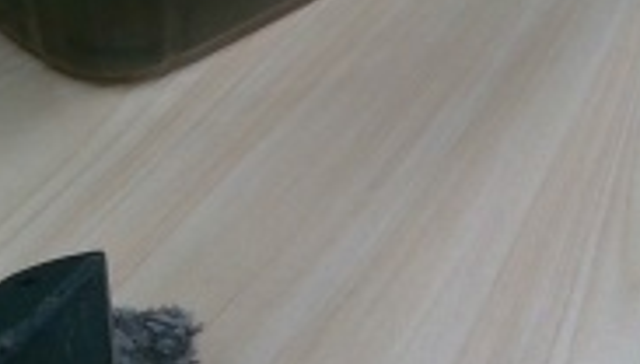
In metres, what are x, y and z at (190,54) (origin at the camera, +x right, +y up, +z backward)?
(-0.042, 0.041, -0.255)

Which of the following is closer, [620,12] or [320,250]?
[320,250]

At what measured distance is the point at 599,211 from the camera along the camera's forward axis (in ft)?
0.77

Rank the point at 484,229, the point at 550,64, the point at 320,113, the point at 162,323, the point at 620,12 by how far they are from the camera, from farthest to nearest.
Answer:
the point at 620,12 > the point at 550,64 > the point at 320,113 > the point at 484,229 > the point at 162,323

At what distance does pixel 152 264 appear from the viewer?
7.83 inches

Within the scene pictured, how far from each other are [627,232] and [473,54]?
0.09 meters

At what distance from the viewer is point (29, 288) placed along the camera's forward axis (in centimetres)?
8.4

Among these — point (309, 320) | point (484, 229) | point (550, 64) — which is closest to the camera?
point (309, 320)

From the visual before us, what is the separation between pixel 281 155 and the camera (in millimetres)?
233

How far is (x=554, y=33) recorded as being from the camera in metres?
0.30

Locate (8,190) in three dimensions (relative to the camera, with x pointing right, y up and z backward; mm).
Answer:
(-84, -3, -211)

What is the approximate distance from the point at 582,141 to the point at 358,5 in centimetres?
10.0

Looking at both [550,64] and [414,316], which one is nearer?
[414,316]

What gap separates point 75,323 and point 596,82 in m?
0.24

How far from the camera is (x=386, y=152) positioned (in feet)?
0.79

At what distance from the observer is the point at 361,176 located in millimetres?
231

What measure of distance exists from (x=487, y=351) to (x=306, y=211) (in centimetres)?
6.5

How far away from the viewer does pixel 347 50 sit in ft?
0.90

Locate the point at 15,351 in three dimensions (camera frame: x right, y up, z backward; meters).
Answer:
(-0.029, -0.016, -0.072)

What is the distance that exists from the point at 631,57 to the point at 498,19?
55mm

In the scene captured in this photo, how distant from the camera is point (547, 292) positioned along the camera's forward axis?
0.21 m

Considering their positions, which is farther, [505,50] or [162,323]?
[505,50]
